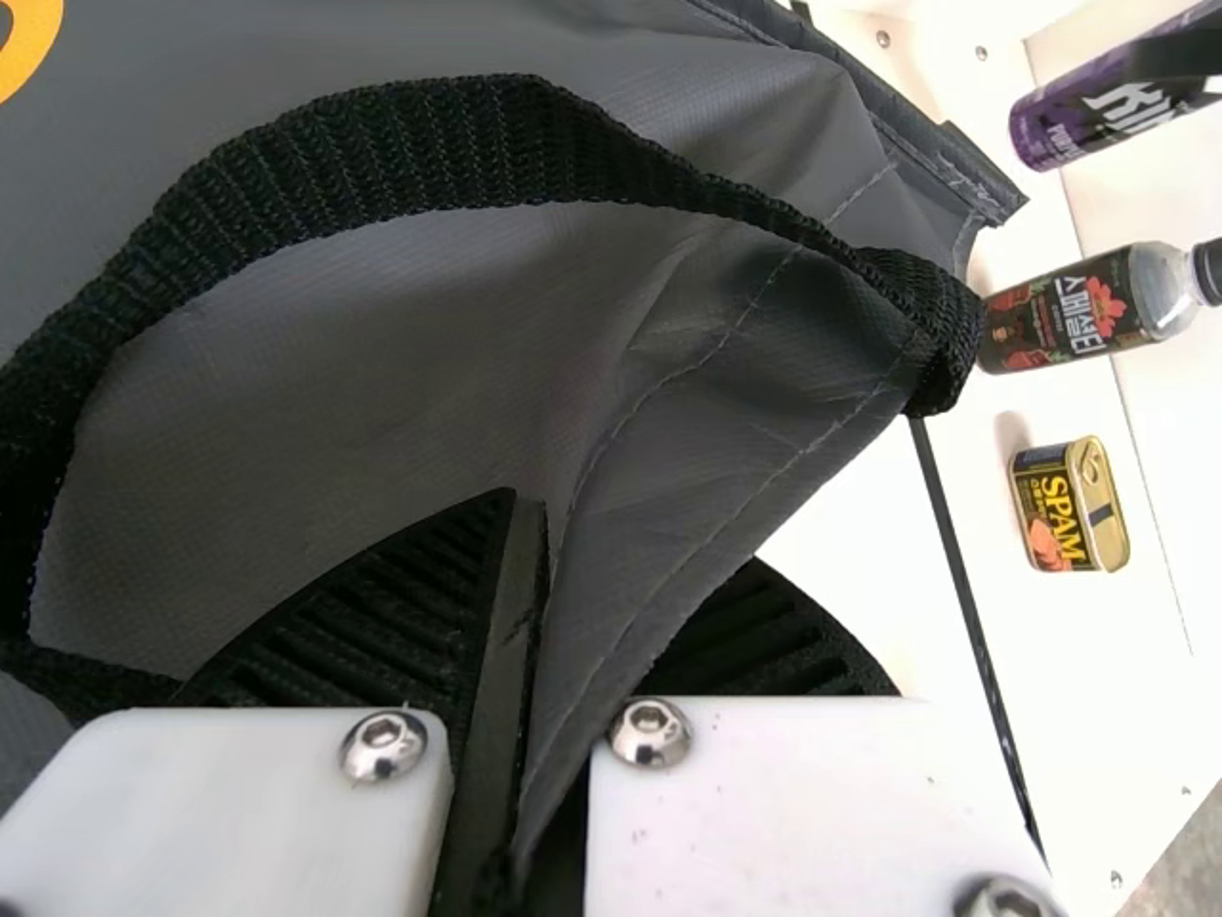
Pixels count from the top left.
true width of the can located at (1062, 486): 6.9 cm
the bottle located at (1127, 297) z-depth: 46.0 cm
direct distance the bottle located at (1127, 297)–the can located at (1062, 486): 13.9 cm
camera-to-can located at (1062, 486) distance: 52.8 cm
